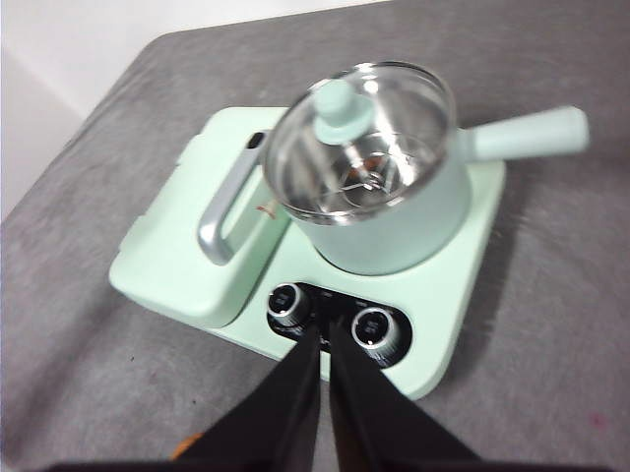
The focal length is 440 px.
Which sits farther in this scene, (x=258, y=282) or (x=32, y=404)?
(x=32, y=404)

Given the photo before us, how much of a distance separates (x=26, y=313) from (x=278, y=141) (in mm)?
493

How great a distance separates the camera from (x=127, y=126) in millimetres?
813

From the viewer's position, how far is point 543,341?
1.136ft

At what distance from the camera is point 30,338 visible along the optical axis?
1.952 feet

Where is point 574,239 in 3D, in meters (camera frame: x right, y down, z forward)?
(0.214, 0.004, 0.380)

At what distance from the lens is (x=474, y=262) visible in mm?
350

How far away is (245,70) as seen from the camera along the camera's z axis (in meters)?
0.756

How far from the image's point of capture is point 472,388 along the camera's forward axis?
0.348 m

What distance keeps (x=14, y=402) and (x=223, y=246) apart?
0.378 m

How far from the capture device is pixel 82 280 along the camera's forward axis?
619mm

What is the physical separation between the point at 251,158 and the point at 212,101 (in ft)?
1.250

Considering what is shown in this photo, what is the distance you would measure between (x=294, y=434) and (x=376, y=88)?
13.00 inches

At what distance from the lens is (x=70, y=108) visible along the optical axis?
1.525 meters

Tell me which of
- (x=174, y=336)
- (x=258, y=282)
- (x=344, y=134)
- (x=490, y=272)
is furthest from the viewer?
(x=174, y=336)

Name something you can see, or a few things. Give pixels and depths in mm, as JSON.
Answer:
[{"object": "steamer", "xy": [394, 231], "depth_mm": 322}, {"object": "lid", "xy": [359, 138], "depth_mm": 328}]

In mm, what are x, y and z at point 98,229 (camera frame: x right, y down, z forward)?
(-336, -8, 669)

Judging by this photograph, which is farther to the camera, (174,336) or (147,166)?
(147,166)
